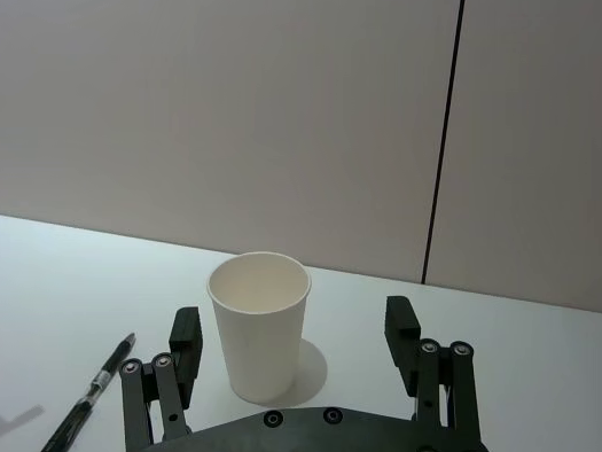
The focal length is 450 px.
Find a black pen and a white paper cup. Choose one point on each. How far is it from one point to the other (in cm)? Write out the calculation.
Black pen: at (68, 431), depth ≈ 37.7 cm
White paper cup: at (258, 290), depth ≈ 43.8 cm
Difference in the image plane ≈ 18.9 cm
Depth difference = 43.8 − 37.7 = 6.1 cm
Distance = √(difference in the image plane² + depth difference²) = √(18.9² + 6.1²) = 19.9 cm
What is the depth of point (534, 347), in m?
0.47
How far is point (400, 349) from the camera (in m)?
0.15
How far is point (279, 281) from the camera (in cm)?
43.0
